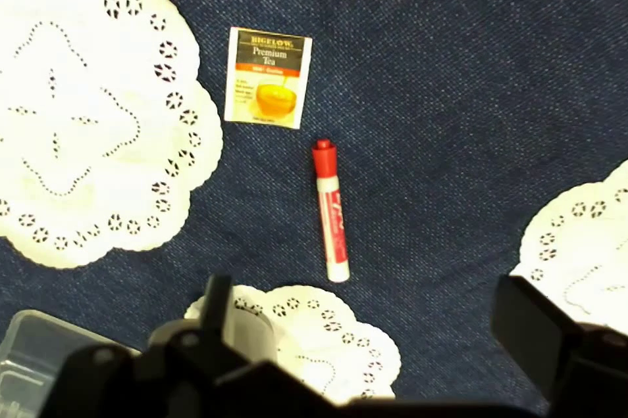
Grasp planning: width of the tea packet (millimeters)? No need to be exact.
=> Something like 57 mm.
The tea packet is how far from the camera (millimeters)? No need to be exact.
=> Around 346 mm.
